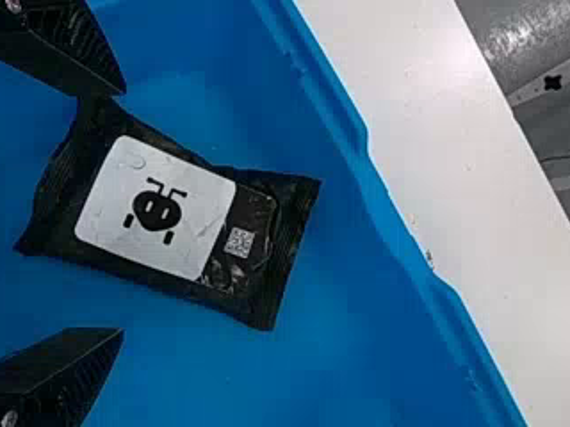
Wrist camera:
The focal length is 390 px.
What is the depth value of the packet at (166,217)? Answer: 18.8 centimetres.
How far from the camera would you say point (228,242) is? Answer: 19.8 centimetres.
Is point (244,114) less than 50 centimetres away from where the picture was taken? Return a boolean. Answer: True
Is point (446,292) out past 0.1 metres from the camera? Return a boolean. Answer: True
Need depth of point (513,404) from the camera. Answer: 20.1 centimetres.
